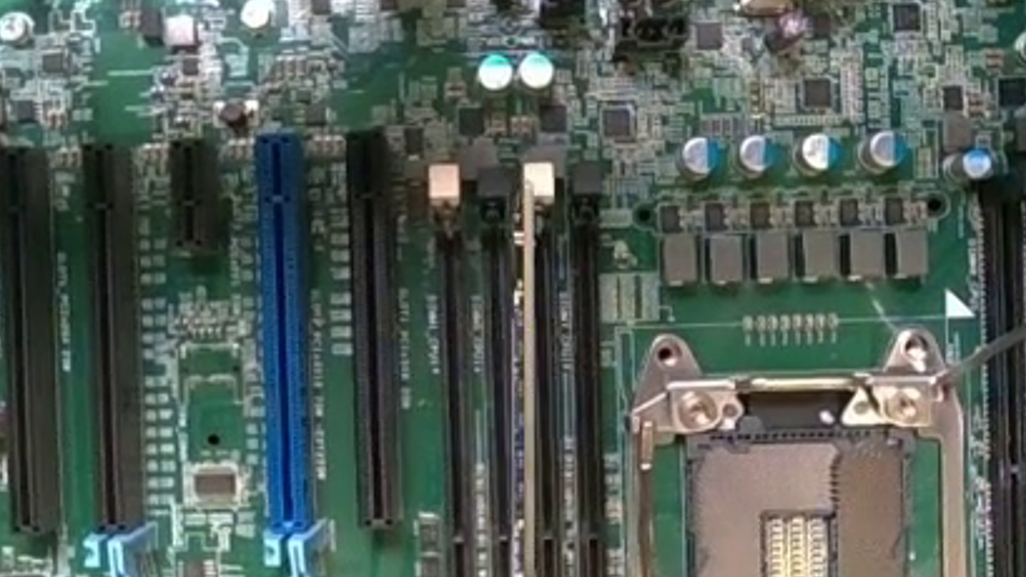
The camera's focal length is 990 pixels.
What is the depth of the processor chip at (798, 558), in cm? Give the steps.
Physical size ≈ 4.9 cm
Endpoints: (693, 558), (906, 558)
Size in pixels = 906 − 693 = 213 px
Distance = focal length × physical size / size in pixels = 990 × 4.9 / 213 = 22.8 cm
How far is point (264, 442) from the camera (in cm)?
23.3
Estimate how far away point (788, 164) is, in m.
0.227
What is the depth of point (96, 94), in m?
0.235
